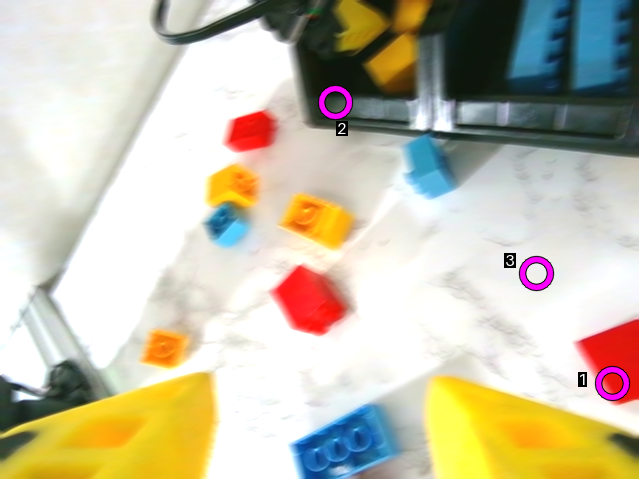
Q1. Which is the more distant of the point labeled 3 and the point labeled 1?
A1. I think the point labeled 3.

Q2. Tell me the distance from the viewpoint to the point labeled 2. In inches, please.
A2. Roughly 12.5 inches.

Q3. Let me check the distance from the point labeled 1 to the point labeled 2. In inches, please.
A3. It comes to 10.1 inches.

